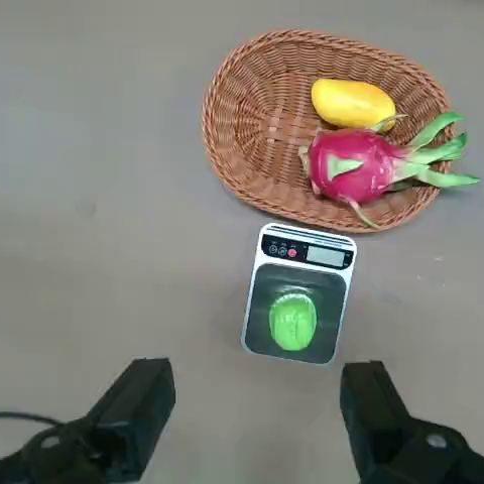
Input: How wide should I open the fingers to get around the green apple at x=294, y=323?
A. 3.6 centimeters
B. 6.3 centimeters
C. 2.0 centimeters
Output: B. 6.3 centimeters
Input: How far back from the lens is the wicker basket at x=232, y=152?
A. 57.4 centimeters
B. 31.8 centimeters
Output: A. 57.4 centimeters
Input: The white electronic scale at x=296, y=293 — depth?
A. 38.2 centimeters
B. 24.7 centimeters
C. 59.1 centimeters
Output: C. 59.1 centimeters
